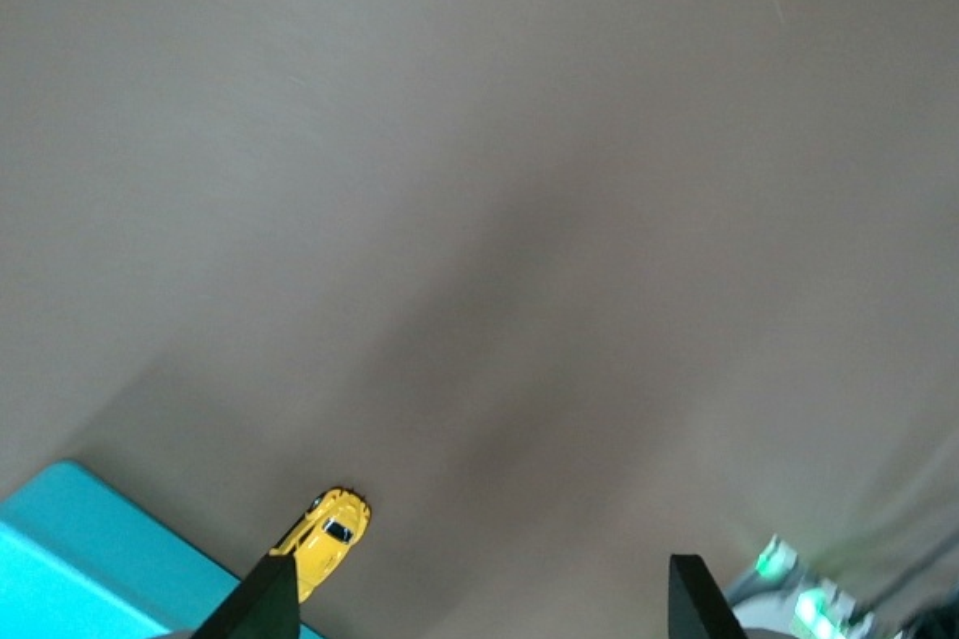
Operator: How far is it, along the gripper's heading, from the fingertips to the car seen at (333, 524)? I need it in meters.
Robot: ~0.323 m
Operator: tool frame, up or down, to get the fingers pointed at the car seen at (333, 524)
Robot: down
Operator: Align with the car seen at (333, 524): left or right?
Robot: left
